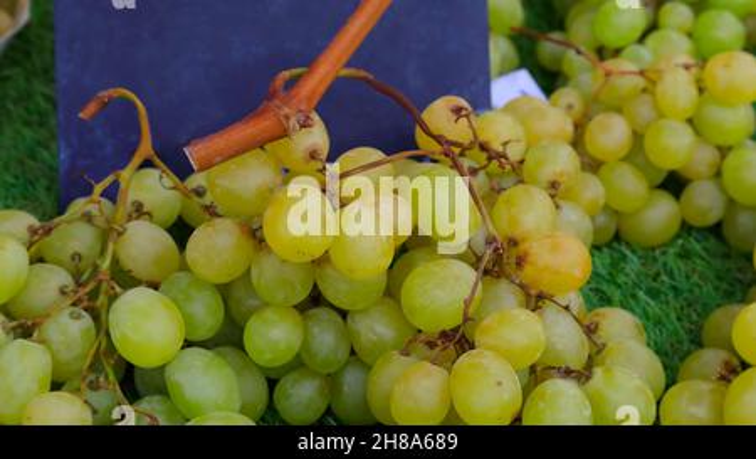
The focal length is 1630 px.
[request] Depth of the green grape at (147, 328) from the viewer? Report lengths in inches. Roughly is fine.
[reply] 17 in
